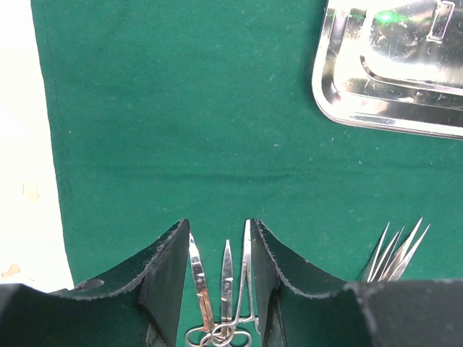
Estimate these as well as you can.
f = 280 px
How far do I need to slide sideways to line up with the scissors at (x=219, y=335)?
Answer:
Left by 1 cm
